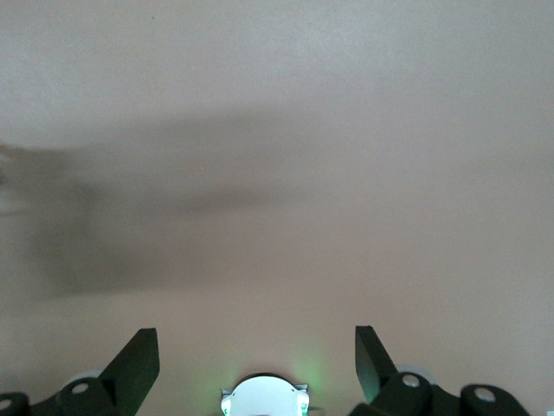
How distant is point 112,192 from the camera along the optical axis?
1.792ft

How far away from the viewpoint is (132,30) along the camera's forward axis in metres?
0.46

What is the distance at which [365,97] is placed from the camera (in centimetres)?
49.2

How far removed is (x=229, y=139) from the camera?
515mm

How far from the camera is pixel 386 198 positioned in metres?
0.55

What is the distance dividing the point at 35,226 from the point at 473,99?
736 mm

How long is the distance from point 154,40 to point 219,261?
360 millimetres

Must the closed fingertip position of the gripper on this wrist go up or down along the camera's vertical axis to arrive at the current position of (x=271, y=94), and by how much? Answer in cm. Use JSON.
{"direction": "up", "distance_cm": 22.8}

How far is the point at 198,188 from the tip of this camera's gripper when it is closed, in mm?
411

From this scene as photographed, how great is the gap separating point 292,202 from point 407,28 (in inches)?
11.83

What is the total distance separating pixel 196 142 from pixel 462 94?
40.4 centimetres

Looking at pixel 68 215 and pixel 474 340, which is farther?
pixel 474 340

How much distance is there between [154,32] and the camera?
45.7 centimetres

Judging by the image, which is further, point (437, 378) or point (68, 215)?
point (437, 378)

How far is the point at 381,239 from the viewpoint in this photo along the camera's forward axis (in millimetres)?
584

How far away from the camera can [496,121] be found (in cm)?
50.6

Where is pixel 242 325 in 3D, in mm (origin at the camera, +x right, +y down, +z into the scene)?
(-71, 226, 652)

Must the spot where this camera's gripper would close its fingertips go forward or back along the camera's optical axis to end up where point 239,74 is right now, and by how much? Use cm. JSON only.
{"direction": "forward", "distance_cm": 31.6}

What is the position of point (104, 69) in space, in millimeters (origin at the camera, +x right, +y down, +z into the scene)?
(-250, -199, 474)

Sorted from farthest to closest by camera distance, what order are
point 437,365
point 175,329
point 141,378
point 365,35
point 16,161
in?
point 437,365
point 175,329
point 16,161
point 365,35
point 141,378

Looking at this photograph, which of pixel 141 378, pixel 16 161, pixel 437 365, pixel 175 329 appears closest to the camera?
pixel 141 378

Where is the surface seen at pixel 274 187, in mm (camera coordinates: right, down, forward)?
(-7, -35, 546)

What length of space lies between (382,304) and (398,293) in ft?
0.12

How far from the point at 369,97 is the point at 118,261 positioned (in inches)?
19.82

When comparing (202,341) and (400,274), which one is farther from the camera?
(202,341)

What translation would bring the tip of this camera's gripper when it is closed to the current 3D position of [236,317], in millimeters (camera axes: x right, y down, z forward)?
(-71, 149, 481)

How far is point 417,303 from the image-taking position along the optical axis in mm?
636
